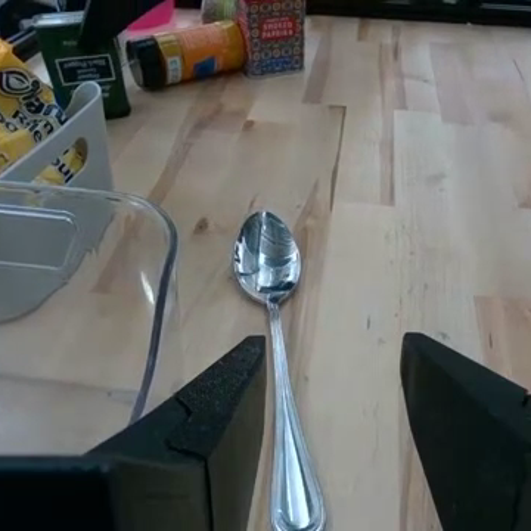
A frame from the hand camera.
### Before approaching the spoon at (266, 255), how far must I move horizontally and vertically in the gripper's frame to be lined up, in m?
Left: 0.025 m, down: 0.029 m

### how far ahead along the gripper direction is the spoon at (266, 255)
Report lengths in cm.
16.0 cm

